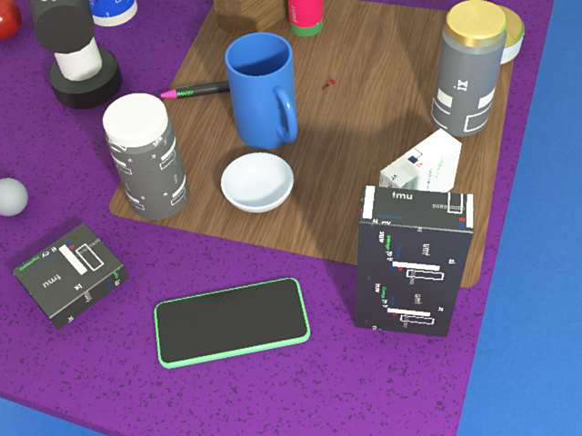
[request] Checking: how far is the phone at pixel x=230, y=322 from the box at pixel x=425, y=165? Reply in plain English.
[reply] About 0.249 metres apart.
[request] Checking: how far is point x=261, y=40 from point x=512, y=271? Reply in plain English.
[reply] About 0.918 metres apart.
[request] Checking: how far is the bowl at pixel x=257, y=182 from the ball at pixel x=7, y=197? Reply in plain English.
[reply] About 0.276 metres apart.
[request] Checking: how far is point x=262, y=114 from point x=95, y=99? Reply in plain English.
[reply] About 0.234 metres apart.
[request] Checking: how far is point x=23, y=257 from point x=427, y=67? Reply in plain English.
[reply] About 0.536 metres apart.
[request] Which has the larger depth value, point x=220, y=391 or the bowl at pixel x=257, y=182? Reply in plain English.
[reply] Looks like the bowl at pixel x=257, y=182.
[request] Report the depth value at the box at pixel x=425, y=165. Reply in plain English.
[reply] About 0.746 metres.
